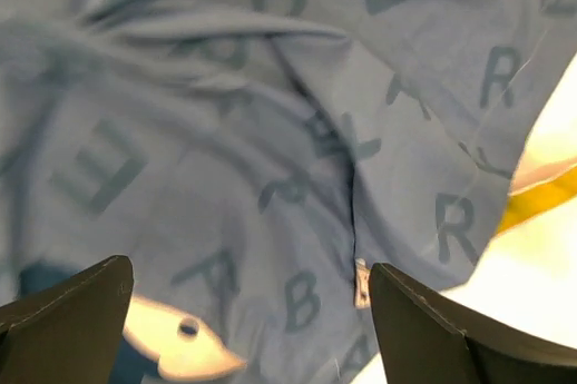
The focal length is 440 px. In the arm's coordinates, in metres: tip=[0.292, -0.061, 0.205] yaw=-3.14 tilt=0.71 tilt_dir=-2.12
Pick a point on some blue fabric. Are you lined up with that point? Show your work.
Blue fabric: at (245, 120)
Spot straight below the gripper: (151, 174)
Error right in the image ≈ 0.071 m
Error up in the image ≈ 0.036 m
Image right, in the arm's axes = (cos(yaw), sin(yaw)) = (cos(-3.14), sin(-3.14)) = (-1.000, -0.002)
Image up, in the arm's axes = (-sin(yaw), cos(yaw)) = (0.002, -1.000)
Move = error right · image right + error up · image up = 0.071 · (-1.000, -0.002) + 0.036 · (0.002, -1.000) = (-0.071, -0.036) m
Goal = tip + move = (0.292, -0.061) + (-0.071, -0.036) = (0.221, -0.097) m
Distance to move = √((-0.071)² + (-0.036)²) = 0.080 m
Lined up (within 0.02 m)? 0.080 ≥ 0.02, so no
